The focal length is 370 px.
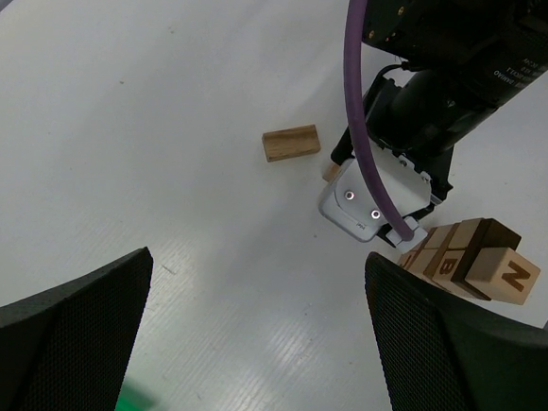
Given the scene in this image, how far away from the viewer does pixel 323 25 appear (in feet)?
1.455

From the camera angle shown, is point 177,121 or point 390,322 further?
point 177,121

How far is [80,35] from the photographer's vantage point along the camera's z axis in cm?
40.6

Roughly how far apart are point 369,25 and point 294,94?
23.9 centimetres

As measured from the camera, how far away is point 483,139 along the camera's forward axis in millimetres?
451

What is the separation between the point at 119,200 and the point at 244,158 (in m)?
0.140

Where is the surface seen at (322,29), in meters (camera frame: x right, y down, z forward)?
(0.058, -0.209, 0.443)

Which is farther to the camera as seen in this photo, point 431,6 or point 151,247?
point 151,247

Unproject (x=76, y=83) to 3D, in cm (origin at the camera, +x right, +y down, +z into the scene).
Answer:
(-21.5, -13.2, 39.9)

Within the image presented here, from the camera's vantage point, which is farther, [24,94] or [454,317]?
[24,94]

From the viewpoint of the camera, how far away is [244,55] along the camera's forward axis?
16.77 inches

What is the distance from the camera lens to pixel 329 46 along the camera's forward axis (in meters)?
0.441

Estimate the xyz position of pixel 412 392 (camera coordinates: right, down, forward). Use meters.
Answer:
(0.037, 0.050, 0.096)

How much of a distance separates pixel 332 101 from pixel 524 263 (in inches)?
10.25

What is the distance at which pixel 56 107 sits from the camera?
0.393 metres

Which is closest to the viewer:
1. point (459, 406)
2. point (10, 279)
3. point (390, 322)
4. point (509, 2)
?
point (459, 406)

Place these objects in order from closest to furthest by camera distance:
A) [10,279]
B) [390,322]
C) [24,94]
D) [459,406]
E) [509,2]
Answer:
[459,406], [390,322], [509,2], [10,279], [24,94]

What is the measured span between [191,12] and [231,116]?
0.132 m

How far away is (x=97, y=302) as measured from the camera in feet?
0.338

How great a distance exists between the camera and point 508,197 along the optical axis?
17.54 inches

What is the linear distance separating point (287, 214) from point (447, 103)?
0.693 ft

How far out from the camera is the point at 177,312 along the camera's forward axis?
15.00 inches

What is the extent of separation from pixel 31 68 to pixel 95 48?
7.1 cm
